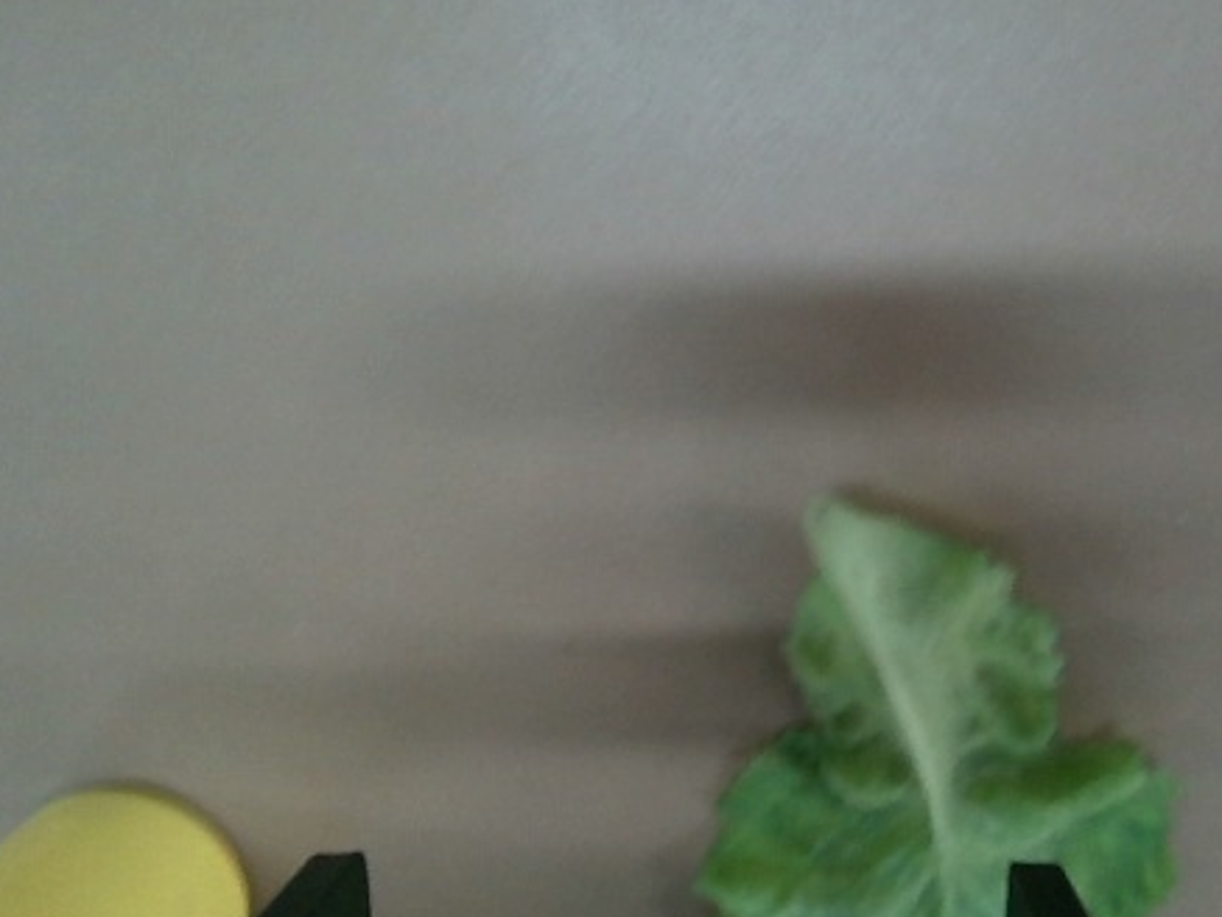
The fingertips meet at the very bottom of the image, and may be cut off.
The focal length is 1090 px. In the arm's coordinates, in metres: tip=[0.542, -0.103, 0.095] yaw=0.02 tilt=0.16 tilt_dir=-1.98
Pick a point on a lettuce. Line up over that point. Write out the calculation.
Lettuce: at (871, 828)
Going straight down, the gripper lands at: (746, 636)
Gap right in the picture ≈ 0.029 m
Gap up in the picture ≈ -0.046 m
Picture right, in the arm's axes = (cos(yaw), sin(yaw)) = (cos(0.02), sin(0.02)) = (1.000, 0.020)
Picture up, in the arm's axes = (-sin(yaw), cos(yaw)) = (-0.020, 1.000)
Move = gap right × picture right + gap up × picture up = 0.029 × (1.000, 0.020) + (-0.046) × (-0.020, 1.000) = (0.030, -0.045) m
New position = tip + move = (0.542, -0.103) + (0.030, -0.045) = (0.572, -0.148) m
Distance to move = √(0.030² + (-0.045)²) = 0.054 m
Lined up to begin with (within 0.02 m)? 0.054 ≥ 0.02, so no
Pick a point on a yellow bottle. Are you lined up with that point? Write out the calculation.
Yellow bottle: at (113, 893)
Going straight down, the gripper lands at: (746, 636)
Gap right in the picture ≈ -0.148 m
Gap up in the picture ≈ -0.054 m
Picture right, in the arm's axes = (cos(yaw), sin(yaw)) = (cos(0.02), sin(0.02)) = (1.000, 0.020)
Picture up, in the arm's axes = (-sin(yaw), cos(yaw)) = (-0.020, 1.000)
Move = gap right × picture right + gap up × picture up = -0.148 × (1.000, 0.020) + (-0.054) × (-0.020, 1.000) = (-0.147, -0.057) m
New position = tip + move = (0.542, -0.103) + (-0.147, -0.057) = (0.395, -0.160) m
Distance to move = √((-0.147)² + (-0.057)²) = 0.158 m
Lined up (within 0.02 m)? 0.158 ≥ 0.02, so no
